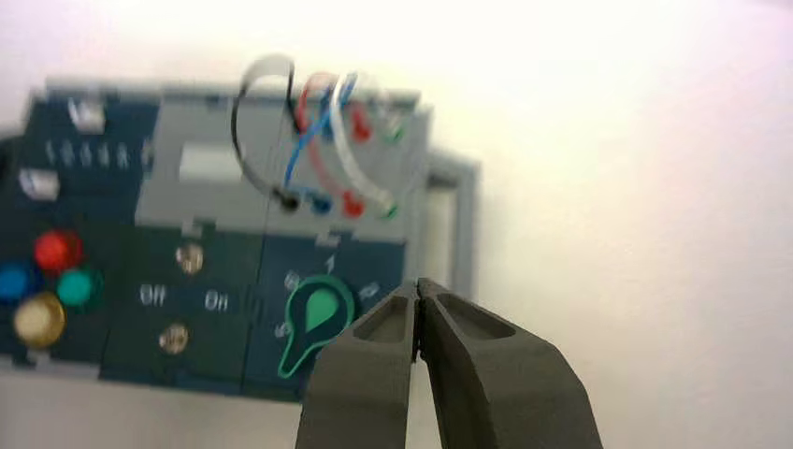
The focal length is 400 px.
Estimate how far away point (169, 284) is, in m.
0.27
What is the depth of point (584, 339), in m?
0.28
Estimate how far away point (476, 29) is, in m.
0.38
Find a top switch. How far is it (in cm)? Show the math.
Location: (190, 257)
Edges: (189, 242), (189, 274)
Size in the image = 274 - 242 = 32 px
True size ≈ 2.2 cm
Depth = focal length × true size / size in the image = 400 × 2.2 / 32 = 27.5 cm
